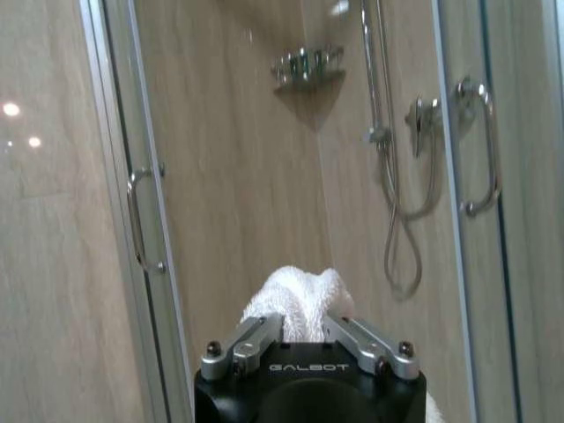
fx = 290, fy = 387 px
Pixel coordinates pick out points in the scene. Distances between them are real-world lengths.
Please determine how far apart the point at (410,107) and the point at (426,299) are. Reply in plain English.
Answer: The real-world distance between the point at (410,107) and the point at (426,299) is approximately 50.1 cm.
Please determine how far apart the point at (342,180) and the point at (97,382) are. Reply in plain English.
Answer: The real-world distance between the point at (342,180) and the point at (97,382) is approximately 104.6 cm.
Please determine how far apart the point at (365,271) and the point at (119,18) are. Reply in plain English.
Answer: The real-world distance between the point at (365,271) and the point at (119,18) is approximately 104.1 cm.
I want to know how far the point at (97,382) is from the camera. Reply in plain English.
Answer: The distance from the camera to the point at (97,382) is 87.8 cm.
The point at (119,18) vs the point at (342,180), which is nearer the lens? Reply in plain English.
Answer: The nearer to the camera, of the point at (119,18) and the point at (342,180), is the point at (119,18).
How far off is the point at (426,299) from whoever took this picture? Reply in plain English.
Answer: In this image, the depth of the point at (426,299) is roughly 101.9 cm.
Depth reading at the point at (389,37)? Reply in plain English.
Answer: As far as I can tell, the point at (389,37) is 100.7 cm from the camera.
